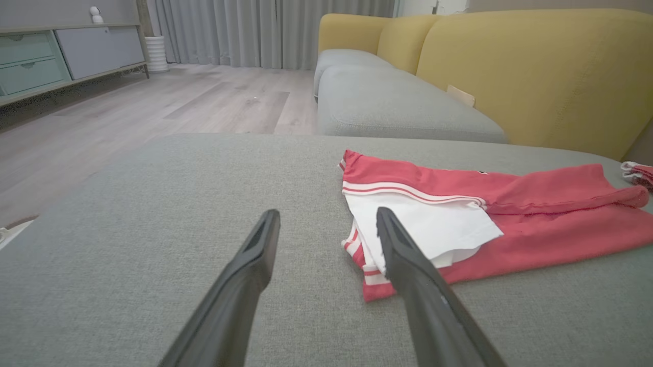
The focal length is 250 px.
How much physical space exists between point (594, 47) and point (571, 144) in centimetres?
24.0

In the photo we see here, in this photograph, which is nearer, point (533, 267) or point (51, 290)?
point (51, 290)

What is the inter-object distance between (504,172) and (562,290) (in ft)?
0.689

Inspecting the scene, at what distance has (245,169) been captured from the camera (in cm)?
35.0

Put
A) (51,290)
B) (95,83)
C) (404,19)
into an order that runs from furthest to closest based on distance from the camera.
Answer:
1. (95,83)
2. (404,19)
3. (51,290)

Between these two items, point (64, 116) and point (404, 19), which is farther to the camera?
point (404, 19)

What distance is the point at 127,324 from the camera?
17.9 centimetres

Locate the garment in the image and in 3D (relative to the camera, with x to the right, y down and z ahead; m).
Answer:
[509, 213], at (0.211, 0.023, 0.282)

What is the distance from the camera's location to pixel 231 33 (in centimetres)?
325.4

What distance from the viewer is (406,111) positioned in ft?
2.440

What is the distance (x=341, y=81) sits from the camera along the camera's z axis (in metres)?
1.066

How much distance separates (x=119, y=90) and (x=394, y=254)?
2818 mm

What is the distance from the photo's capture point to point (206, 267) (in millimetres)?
219

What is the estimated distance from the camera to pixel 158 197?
0.297 m

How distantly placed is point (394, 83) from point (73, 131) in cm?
171.6

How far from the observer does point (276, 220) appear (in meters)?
0.099

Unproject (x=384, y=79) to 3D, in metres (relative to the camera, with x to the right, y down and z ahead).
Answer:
(0.259, -0.514, 1.107)

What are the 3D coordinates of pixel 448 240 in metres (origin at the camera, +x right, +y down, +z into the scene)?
(0.112, 0.043, 0.226)
